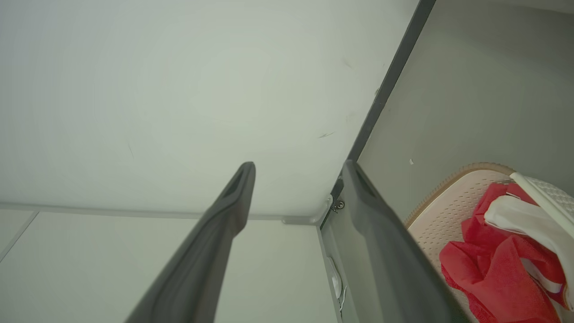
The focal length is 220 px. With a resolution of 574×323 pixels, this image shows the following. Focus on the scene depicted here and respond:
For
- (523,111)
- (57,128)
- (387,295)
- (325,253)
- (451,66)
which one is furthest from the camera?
(325,253)

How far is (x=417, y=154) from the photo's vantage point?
0.60m

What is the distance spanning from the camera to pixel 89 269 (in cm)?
74.9

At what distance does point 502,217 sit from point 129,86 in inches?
33.44

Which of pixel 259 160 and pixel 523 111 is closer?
pixel 523 111

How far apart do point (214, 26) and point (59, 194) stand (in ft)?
2.97

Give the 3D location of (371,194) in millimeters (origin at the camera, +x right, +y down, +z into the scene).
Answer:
(33, 14, 86)

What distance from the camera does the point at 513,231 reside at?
299mm

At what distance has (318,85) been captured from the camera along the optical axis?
680 mm

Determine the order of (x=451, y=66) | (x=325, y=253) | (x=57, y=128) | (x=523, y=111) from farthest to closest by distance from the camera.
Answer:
(x=325, y=253) > (x=57, y=128) > (x=451, y=66) > (x=523, y=111)

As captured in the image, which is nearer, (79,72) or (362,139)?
(79,72)

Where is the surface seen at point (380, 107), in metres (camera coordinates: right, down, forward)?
(0.316, -0.176, 0.756)

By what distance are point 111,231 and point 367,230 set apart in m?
1.11

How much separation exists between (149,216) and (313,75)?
886mm

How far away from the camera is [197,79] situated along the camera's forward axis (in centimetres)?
62.1

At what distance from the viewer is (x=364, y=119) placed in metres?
0.78

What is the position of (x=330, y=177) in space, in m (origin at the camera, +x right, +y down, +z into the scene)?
(0.180, 0.078, 0.952)

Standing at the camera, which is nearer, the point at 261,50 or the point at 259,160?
the point at 261,50

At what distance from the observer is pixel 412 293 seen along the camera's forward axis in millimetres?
55

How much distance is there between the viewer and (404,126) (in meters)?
0.66

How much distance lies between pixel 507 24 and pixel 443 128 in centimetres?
22.9

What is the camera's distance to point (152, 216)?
94.6 cm

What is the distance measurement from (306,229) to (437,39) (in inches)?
33.74
